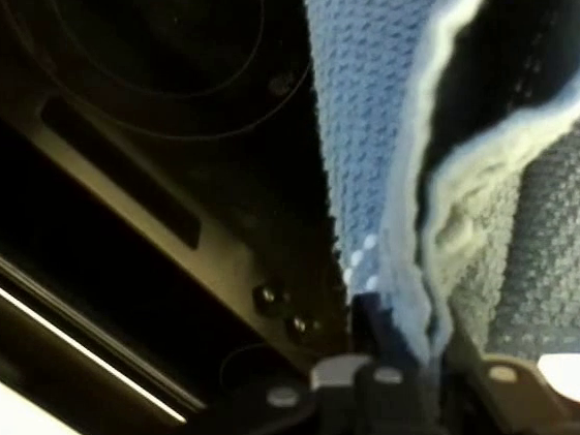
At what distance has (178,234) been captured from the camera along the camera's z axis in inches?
35.36

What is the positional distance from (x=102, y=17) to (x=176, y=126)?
0.096 m

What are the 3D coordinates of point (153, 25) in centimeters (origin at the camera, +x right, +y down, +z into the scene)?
(-9.4, -13.1, 53.0)

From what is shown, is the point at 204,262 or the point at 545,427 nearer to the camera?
the point at 545,427

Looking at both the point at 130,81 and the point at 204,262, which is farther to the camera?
the point at 204,262

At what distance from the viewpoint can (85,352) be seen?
778mm

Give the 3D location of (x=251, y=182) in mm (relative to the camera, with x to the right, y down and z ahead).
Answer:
(-32, -29, 633)

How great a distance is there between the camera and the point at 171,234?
892 mm

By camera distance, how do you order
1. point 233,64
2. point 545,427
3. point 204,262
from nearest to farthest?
point 545,427 → point 233,64 → point 204,262

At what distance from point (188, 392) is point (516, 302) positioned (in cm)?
70.6

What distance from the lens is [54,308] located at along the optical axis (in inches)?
30.47

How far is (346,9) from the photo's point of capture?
0.588 feet

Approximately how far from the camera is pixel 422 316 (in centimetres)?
14.9

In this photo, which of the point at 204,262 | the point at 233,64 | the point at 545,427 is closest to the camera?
the point at 545,427

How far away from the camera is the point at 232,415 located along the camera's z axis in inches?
4.53

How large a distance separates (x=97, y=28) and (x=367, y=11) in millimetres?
407

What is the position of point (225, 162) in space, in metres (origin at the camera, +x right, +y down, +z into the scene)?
(-0.052, -0.043, 0.612)

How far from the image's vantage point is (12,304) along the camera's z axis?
0.747 m

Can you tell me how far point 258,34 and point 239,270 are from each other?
463mm

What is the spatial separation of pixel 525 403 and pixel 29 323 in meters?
0.705

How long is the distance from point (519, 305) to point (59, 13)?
0.452 m

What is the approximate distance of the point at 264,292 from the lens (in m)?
0.956
